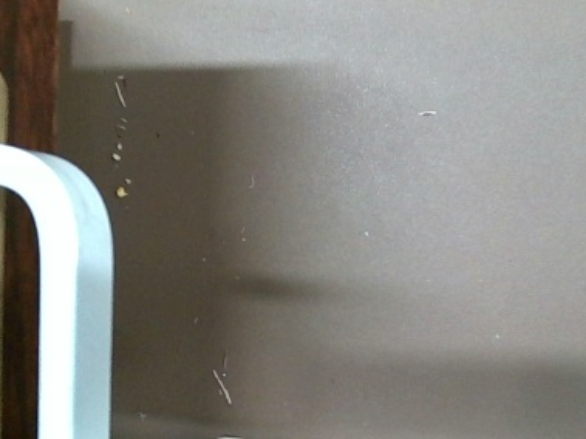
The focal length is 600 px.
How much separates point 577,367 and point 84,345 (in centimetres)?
19.9

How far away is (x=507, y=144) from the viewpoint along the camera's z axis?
0.790ft

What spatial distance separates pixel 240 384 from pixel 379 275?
81 mm

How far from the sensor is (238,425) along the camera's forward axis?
26.9 centimetres

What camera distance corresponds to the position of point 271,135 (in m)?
0.267

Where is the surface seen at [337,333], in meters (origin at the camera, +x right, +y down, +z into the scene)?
(0.020, 0.050, 0.258)

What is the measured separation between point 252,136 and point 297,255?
5.6 centimetres

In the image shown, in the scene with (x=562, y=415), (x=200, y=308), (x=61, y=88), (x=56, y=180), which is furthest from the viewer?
(x=61, y=88)

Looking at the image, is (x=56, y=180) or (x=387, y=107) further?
(x=387, y=107)

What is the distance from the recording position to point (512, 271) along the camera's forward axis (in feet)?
0.786

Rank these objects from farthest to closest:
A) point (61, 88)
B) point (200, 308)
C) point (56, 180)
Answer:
point (61, 88)
point (200, 308)
point (56, 180)

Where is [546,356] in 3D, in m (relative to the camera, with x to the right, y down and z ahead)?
(0.103, 0.056, 0.235)

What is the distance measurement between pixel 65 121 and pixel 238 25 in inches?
3.76

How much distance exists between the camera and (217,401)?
27.2 cm

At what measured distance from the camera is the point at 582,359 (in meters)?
0.232

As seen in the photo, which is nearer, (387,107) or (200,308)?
(387,107)

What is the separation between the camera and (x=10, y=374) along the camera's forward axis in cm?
13.9

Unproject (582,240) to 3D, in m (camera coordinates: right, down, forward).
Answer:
(0.115, 0.008, 0.233)

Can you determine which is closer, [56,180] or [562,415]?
[56,180]

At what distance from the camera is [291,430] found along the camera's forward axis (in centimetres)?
26.3

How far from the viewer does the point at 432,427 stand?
247mm

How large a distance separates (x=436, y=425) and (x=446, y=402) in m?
0.011

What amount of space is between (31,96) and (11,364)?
63 millimetres
